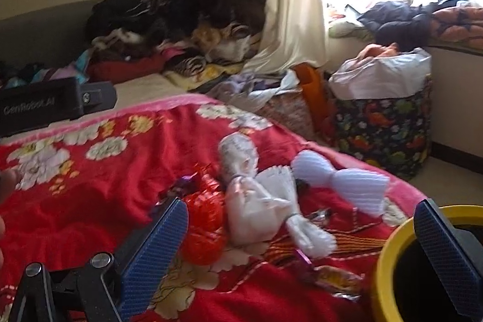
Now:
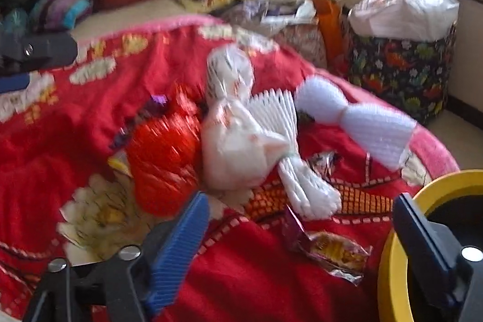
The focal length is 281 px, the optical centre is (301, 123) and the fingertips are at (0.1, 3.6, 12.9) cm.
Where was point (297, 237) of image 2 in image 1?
[306, 270]
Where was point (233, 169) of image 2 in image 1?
[254, 228]
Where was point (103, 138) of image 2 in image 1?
[136, 208]
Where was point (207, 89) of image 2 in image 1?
[222, 168]
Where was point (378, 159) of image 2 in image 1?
[363, 210]
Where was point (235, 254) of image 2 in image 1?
[261, 287]
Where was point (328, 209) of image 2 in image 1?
[327, 249]
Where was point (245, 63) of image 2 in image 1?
[250, 145]
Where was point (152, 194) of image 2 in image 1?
[199, 248]
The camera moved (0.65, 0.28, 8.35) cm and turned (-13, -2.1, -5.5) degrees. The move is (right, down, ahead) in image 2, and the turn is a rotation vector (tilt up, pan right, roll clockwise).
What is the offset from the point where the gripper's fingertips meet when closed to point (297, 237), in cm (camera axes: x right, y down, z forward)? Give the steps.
In image 1: (306, 270)
Lens distortion: too large to triangulate
Depth ≈ 18.1 cm
Right of the camera ≈ -0.3 cm
Down from the camera ≈ 7.8 cm
From the fingertips = (right, down, depth) - fingertips = (-0.3, 7.8, 18.1) - (0.1, 3.6, 12.9) = (-0.4, 4.2, 5.2) cm
Between the fingers? no
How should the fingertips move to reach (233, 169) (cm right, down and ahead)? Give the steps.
In image 1: (254, 228)
Lens distortion: too large to triangulate
Depth ≈ 21.6 cm
Right of the camera ≈ -5.4 cm
Down from the camera ≈ 3.7 cm
From the fingertips = (right, down, depth) - fingertips = (-5.4, 3.7, 21.6) - (0.1, 3.6, 12.9) = (-5.5, 0.1, 8.7) cm
Between the fingers? no
